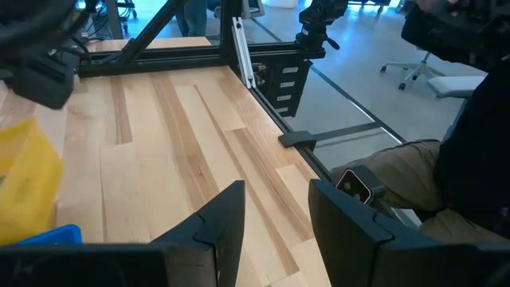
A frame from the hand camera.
**Question:** Please give the horizontal and the vertical move that line up the jaws with the blue basket at (66,234).
1) left by 16.7 cm; down by 8.5 cm 2) right by 16.7 cm; up by 8.5 cm 3) right by 16.7 cm; down by 8.5 cm 4) left by 16.7 cm; up by 8.5 cm
**Answer:** 1

**Question:** After a 3.2 cm push forward along its pointing axis, is the end effector still shy of the blue basket at (66,234)?
1) Yes 2) No
**Answer:** 1

**Question:** How much left-right adjustment before the fingers are lined up with the yellow basket at (34,203)?
1) right by 20.0 cm 2) left by 20.0 cm
**Answer:** 2

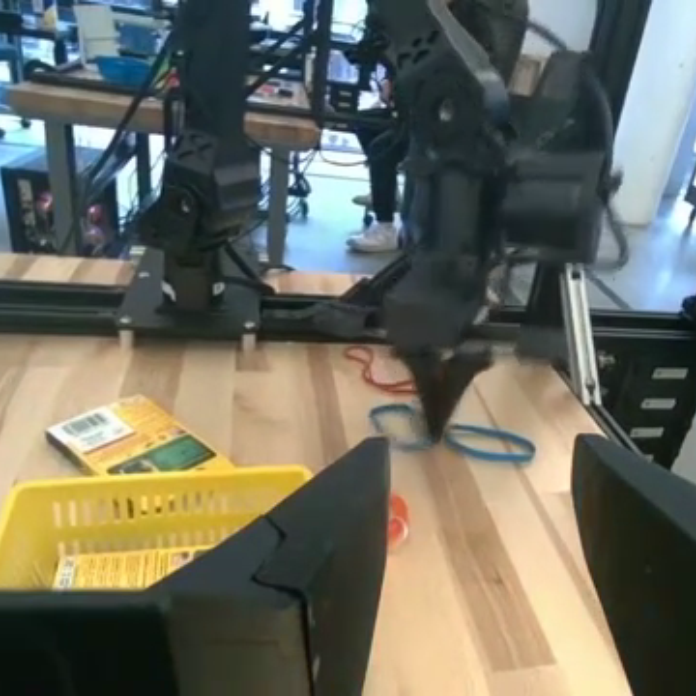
**Question:** Please give the horizontal and the vertical move that line up the jaws with the yellow basket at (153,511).
1) right by 16.4 cm; down by 14.4 cm 2) left by 16.4 cm; up by 14.4 cm 3) left by 16.4 cm; down by 14.4 cm 4) right by 16.4 cm; up by 14.4 cm
**Answer:** 3

**Question:** After a 10 cm push forward along its pointing axis, is the end effector still shy of the yellow basket?
1) Yes 2) No
**Answer:** 1

